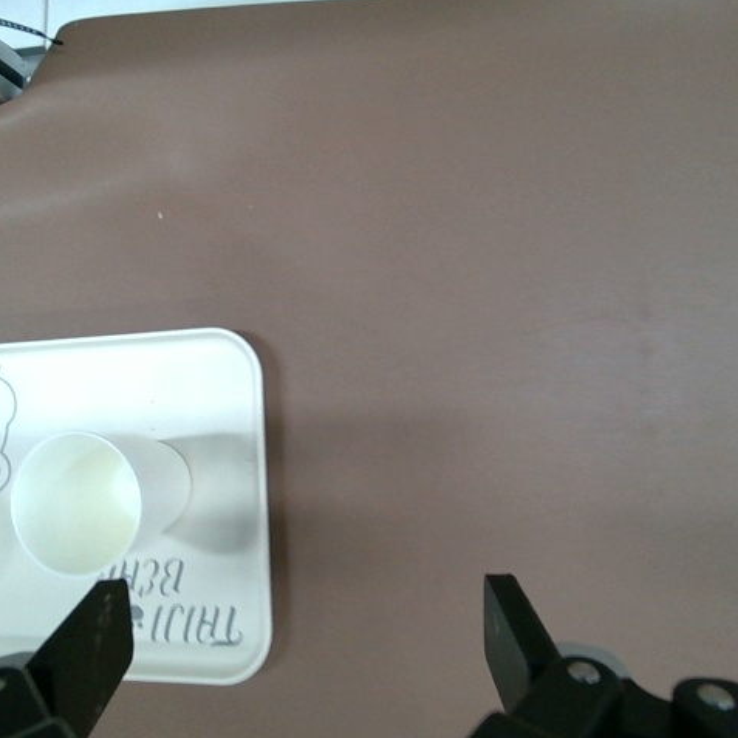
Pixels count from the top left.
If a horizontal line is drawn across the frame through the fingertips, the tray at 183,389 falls above it.
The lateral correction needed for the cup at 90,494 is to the left.
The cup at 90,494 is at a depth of 39.2 cm.
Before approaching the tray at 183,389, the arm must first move 9.4 cm left and 2.0 cm up.
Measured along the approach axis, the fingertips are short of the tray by 23.1 cm.
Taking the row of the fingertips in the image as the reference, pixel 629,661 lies below it.
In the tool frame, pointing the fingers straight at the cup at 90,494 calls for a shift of 15.6 cm left and 4.9 cm down.
